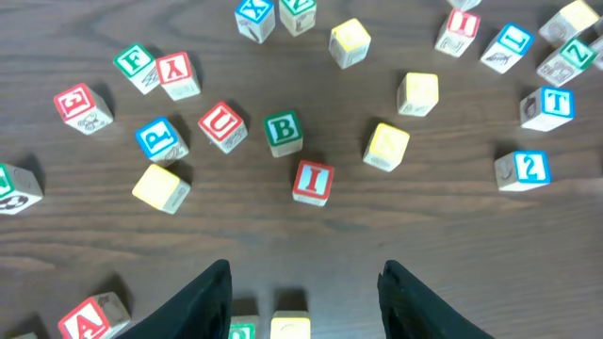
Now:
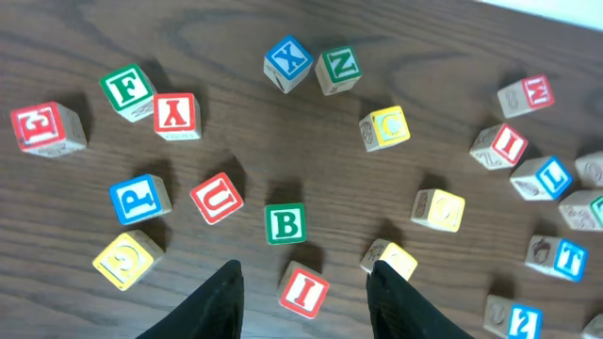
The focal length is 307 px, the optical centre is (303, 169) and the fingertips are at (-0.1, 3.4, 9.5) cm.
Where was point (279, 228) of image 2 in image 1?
[278, 133]
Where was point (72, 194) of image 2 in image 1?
[109, 157]
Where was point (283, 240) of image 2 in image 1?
[283, 142]
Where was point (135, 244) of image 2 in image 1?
[163, 171]
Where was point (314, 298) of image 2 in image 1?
[323, 183]
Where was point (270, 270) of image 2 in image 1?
[283, 182]
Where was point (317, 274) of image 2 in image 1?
[321, 164]
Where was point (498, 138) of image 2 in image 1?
[451, 21]
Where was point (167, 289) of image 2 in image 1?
[198, 216]
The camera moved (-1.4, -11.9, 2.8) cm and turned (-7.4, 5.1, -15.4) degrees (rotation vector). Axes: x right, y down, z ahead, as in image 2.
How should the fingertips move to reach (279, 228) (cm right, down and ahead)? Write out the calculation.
Same point in image 1: (278, 133)
Lens distortion: small
Without the rotation = (278, 133) rotated by (7.4, -5.1, 15.4) degrees = (266, 82)
Parallax in y = 82 - 228 = -146 px
Pixels from centre = 82 - 169 = -87 px
Depth = (focal length × move down - pixels from centre × move ahead) / parallax = (307 × (-11.9) - (-87) × 2.8) / (-146) = (-3653.3 - (-243.6)) / (-146) = -3409.7 / (-146) = 23.4 cm
Right of the camera = (x - centre x) × depth / focal length = (279 - 303) × 23.4 / 307 = -1.8 cm
Down from the camera = (y - centre y) × depth / focal length = (228 - 169) × 23.4 / 307 = 4.5 cm
From the fingertips = (right, down, depth) - fingertips = (-1.8, 4.5, 23.4) - (-0.1, 3.4, 9.5) = (-1.7, 1.1, 13.9) cm
If I closed now, would that point be between the fingertips? no
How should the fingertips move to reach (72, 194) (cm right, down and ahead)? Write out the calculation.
Same point in image 1: (109, 157)
Lens distortion: small
Without the rotation = (109, 157) rotated by (7.4, -5.1, 15.4) degrees = (80, 55)
Parallax in y = 55 - 194 = -139 px
Pixels from centre = 55 - 169 = -114 px
Depth = (focal length × move down - pixels from centre × move ahead) / parallax = (307 × (-11.9) - (-114) × 2.8) / (-139) = (-3653.3 - (-319.2)) / (-139) = -3334.1 / (-139) = 24.0 cm
Right of the camera ≈ -18.4 cm
Down from the camera ≈ 2.0 cm
From the fingertips = (right, down, depth) - fingertips = (-18.4, 2.0, 24.0) - (-0.1, 3.4, 9.5) = (-18.3, -1.4, 14.5) cm
If I closed now, would that point be between the fingertips? no
